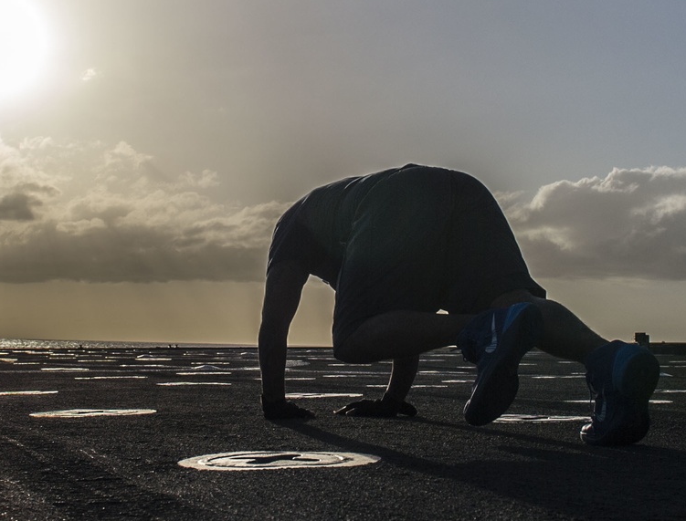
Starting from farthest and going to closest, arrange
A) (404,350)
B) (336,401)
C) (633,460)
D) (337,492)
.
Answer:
(336,401) > (404,350) > (633,460) > (337,492)

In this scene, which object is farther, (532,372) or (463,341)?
(532,372)

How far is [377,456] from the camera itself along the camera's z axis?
3284 millimetres

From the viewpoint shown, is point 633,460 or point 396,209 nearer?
point 633,460

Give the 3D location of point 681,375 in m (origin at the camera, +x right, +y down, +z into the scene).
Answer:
(4.76, 1.62, 13.12)

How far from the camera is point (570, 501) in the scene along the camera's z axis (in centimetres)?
236

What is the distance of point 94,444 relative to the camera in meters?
3.63

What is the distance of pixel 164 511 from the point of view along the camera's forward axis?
219cm

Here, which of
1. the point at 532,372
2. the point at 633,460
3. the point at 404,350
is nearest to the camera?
the point at 633,460

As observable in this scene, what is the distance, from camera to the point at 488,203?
453 cm

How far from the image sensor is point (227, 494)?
242 centimetres

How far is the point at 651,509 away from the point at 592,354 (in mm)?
1454

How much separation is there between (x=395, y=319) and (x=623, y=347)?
0.92 meters

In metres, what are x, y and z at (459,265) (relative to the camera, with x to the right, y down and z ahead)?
(0.55, 0.03, 4.38)

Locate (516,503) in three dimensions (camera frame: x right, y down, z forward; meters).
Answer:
(0.43, 0.61, 2.32)

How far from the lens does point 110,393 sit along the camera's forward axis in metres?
7.43

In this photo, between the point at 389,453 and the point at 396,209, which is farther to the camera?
the point at 396,209

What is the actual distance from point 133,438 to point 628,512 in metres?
2.31

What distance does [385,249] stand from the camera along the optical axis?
4092mm

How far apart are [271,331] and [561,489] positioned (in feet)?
9.65

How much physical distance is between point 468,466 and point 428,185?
1.64m

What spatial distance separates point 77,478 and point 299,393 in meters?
5.02

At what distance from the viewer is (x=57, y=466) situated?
118 inches
